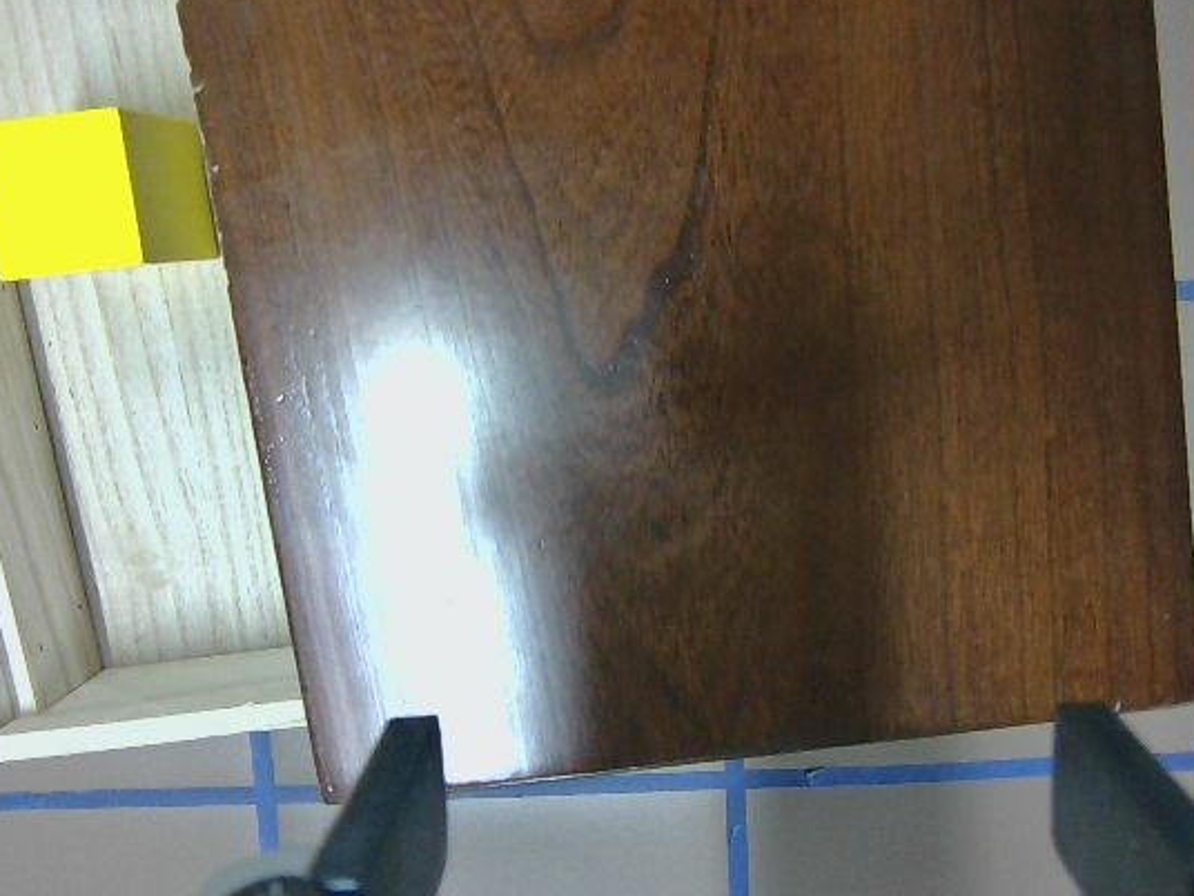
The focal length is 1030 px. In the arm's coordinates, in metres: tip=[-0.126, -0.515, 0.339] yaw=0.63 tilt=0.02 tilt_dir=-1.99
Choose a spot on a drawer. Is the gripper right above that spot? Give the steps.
Drawer: pixel (112, 618)
Where the gripper would land: (710, 487)
Offset right in the picture ≈ -0.262 m
Offset up in the picture ≈ -0.088 m
Picture right, in the arm's axes = (cos(yaw), sin(yaw)) = (cos(0.63), sin(0.63)) = (0.808, 0.589)
Picture up, in the arm's axes = (-sin(yaw), cos(yaw)) = (-0.589, 0.808)
Move = offset right × picture right + offset up × picture up = -0.262 × (0.808, 0.589) + (-0.088) × (-0.589, 0.808) = (-0.160, -0.225) m
Target = tip + move = (-0.126, -0.515) + (-0.160, -0.225) = (-0.286, -0.740) m
Distance to move = √((-0.160)² + (-0.225)²) = 0.276 m
Lined up (within 0.02 m)? 0.276 ≥ 0.02, so no
